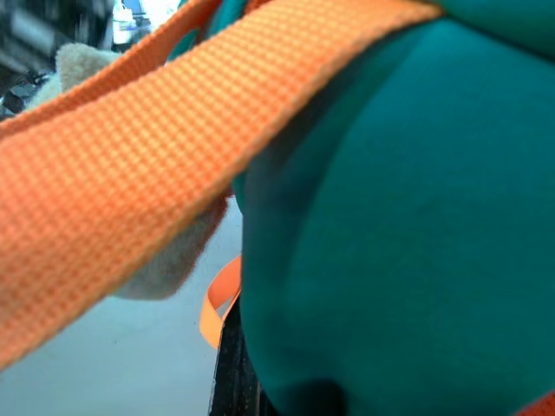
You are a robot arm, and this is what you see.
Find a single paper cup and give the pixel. Not visible.
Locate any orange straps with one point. [155, 148]
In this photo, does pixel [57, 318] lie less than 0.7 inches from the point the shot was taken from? No.
